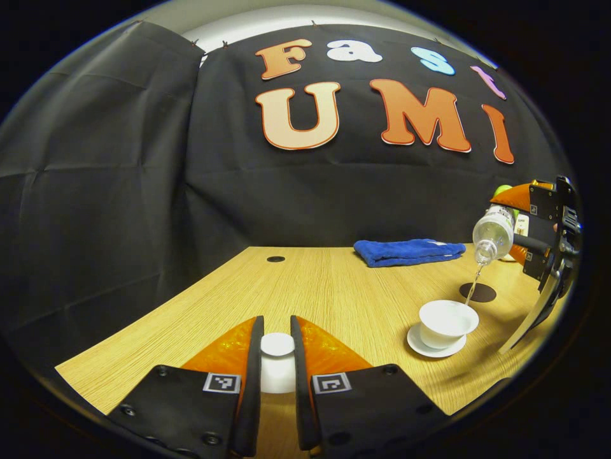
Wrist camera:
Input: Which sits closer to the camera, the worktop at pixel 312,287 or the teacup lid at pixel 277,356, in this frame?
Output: the teacup lid
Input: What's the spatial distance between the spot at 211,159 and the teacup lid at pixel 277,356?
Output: 80.6 cm
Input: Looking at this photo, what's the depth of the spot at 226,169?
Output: 71.5 cm
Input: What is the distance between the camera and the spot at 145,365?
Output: 13.9 cm
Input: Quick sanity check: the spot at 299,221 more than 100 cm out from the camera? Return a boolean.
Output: false
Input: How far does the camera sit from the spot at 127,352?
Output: 14.6 cm
